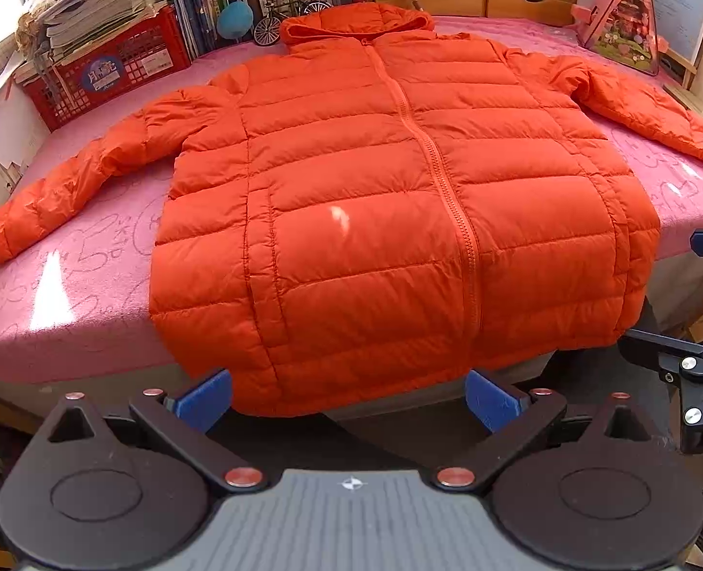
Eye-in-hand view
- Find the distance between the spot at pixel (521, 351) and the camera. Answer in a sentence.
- The spot at pixel (521, 351) appears at a camera distance of 10.9 inches.
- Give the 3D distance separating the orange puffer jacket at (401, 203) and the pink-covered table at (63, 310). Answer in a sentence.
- Going straight from the orange puffer jacket at (401, 203) to the pink-covered table at (63, 310) covers 12.5 inches.
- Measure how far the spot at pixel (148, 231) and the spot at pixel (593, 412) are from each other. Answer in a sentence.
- The real-world distance between the spot at pixel (148, 231) and the spot at pixel (593, 412) is approximately 13.5 inches.
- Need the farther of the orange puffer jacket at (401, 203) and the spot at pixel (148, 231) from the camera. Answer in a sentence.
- Of the orange puffer jacket at (401, 203) and the spot at pixel (148, 231), the more remote from the camera is the spot at pixel (148, 231).
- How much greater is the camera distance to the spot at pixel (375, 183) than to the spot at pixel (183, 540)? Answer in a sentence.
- The depth of the spot at pixel (375, 183) minus the depth of the spot at pixel (183, 540) comes out to 8.5 inches.
